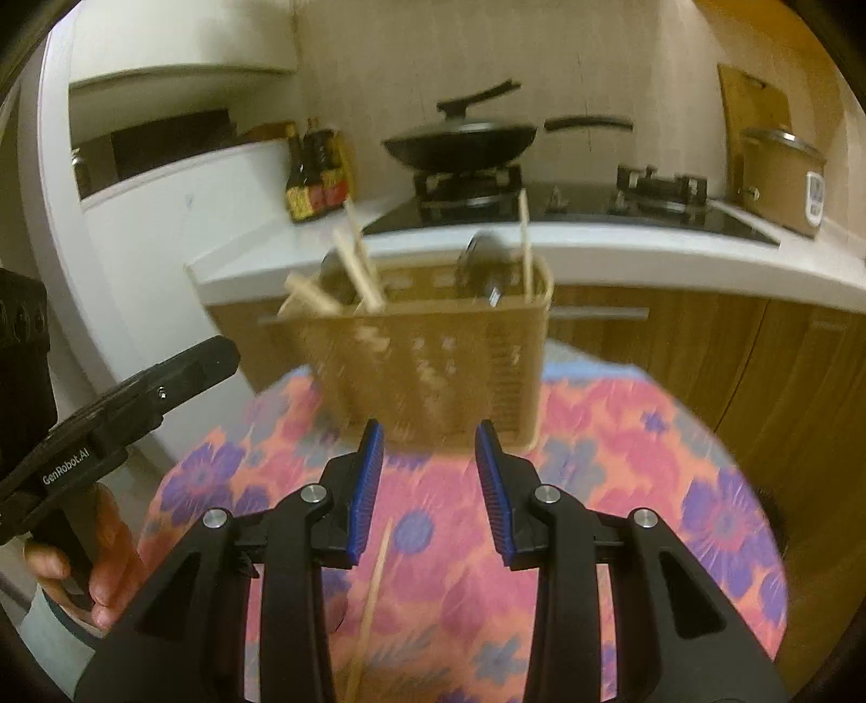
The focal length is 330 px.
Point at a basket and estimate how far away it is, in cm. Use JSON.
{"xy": [437, 364], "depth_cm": 21.9}
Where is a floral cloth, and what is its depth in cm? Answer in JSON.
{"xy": [452, 623], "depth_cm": 16.1}
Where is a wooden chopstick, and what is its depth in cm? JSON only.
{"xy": [377, 569], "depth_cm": 19.9}
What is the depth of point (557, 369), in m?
0.337
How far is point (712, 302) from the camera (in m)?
0.330
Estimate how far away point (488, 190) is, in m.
0.587
